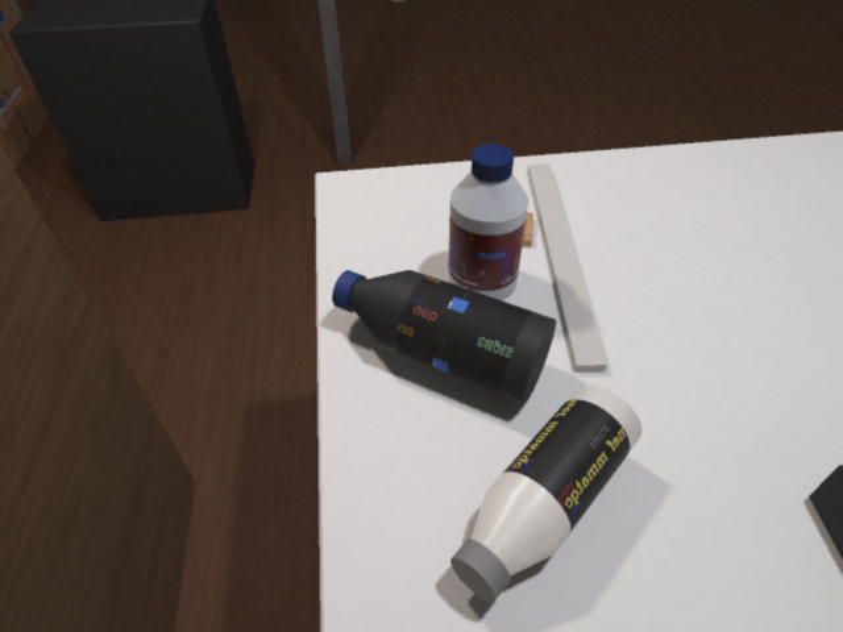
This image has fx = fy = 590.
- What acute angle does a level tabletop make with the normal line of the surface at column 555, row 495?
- ~66°
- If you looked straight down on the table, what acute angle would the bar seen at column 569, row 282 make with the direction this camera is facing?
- ~0°
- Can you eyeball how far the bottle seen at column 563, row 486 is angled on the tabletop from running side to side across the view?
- ~48°
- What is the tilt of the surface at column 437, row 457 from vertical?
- ~90°
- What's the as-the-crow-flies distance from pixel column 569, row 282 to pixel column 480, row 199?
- ~4.7 in
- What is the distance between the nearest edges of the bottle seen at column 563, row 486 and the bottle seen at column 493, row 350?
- ~0.9 in
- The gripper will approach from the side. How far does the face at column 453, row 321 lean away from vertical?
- ~59°
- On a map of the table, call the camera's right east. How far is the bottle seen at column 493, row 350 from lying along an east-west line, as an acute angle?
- ~28°
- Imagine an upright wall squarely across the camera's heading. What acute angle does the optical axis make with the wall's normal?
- ~46°
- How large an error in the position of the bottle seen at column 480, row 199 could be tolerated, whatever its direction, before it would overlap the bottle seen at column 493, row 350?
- ~1.1 in
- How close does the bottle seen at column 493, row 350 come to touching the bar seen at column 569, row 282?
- ~0.8 in
